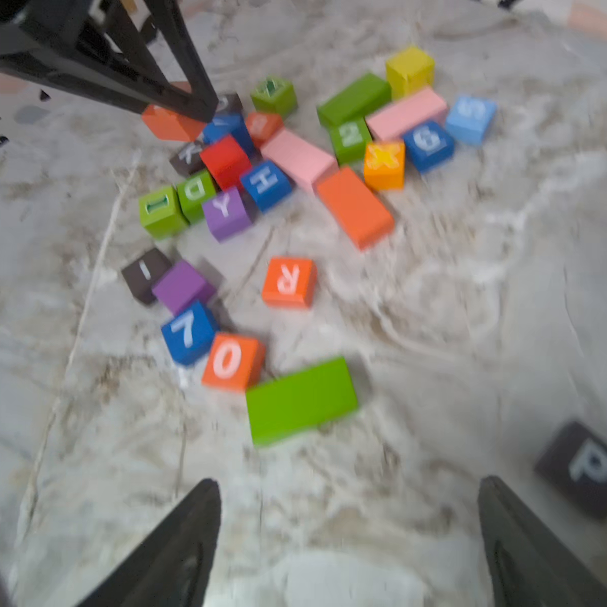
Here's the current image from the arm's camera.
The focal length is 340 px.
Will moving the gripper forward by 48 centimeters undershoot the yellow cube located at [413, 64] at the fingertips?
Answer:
nope
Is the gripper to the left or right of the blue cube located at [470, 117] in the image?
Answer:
left
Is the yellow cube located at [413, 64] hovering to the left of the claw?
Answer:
nope
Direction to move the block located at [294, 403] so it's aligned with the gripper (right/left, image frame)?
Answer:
right
